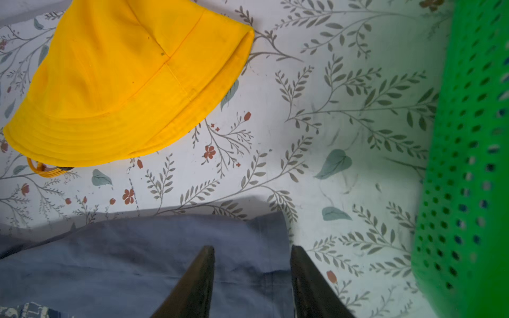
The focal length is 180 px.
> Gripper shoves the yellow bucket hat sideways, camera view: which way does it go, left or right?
Left
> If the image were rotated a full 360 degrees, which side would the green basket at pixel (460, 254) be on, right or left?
Right
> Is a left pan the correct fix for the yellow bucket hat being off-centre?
Yes
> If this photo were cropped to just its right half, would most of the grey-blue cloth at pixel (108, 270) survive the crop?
No
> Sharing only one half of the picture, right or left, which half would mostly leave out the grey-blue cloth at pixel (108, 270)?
Right
